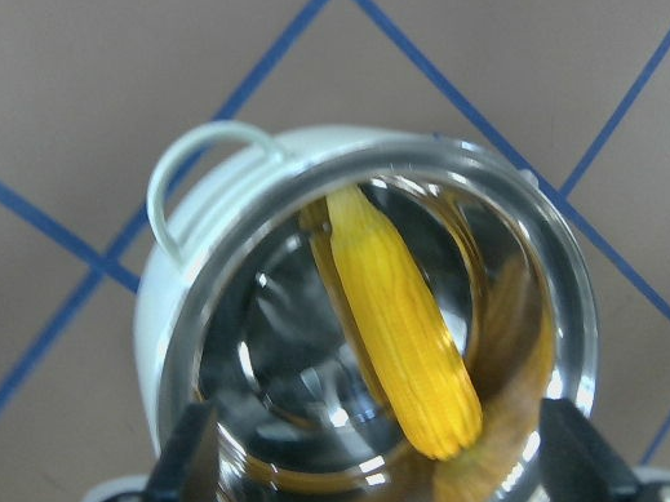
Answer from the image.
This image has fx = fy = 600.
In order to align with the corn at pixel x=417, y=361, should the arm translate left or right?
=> Right
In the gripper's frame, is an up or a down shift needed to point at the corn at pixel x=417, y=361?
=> Down
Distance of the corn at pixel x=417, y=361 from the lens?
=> 0.34 m
